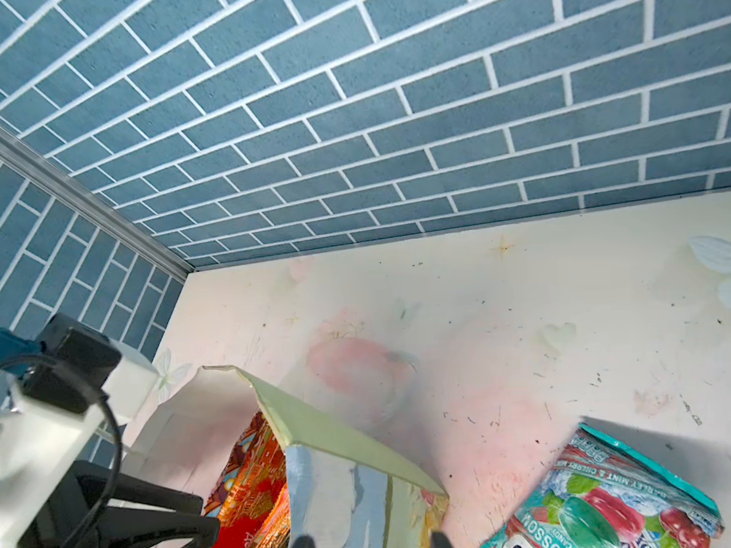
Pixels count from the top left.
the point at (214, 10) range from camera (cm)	42.3
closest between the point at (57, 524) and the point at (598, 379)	point at (57, 524)
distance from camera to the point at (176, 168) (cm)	63.9
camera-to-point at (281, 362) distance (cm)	62.8
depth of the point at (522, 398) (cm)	43.6
